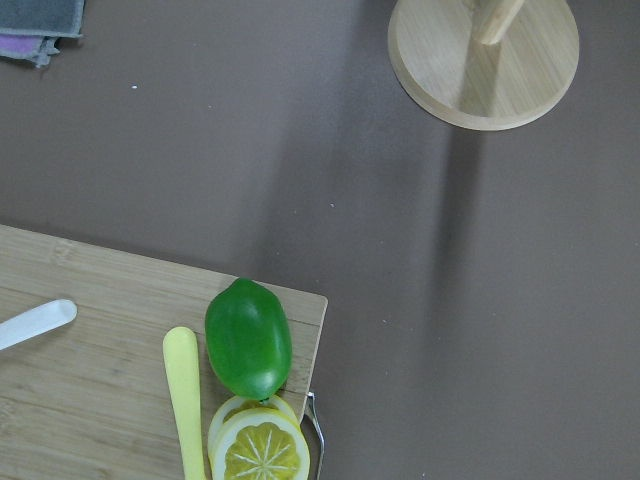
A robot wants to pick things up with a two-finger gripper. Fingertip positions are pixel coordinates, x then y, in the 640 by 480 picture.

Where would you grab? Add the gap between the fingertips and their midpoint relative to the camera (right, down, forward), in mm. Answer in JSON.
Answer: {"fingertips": [[197, 352], [307, 327]], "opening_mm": 70, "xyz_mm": [-43, 64, 291]}

